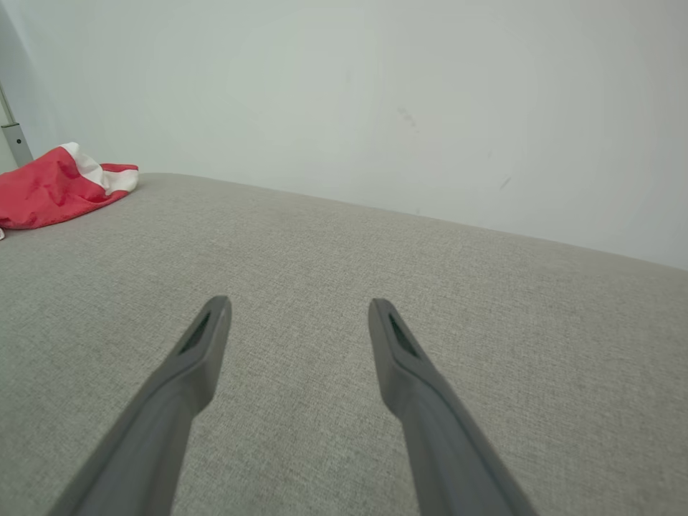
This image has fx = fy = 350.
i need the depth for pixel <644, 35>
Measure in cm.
Around 41.6 cm.
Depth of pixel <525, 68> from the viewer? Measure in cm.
The depth is 47.4 cm.
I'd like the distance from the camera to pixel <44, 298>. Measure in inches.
Its depth is about 9.6 in.
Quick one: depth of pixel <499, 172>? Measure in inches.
21.4 in from the camera.
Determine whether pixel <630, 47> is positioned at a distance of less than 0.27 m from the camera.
No.
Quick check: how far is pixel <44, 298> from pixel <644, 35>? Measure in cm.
They're about 65.7 cm apart.
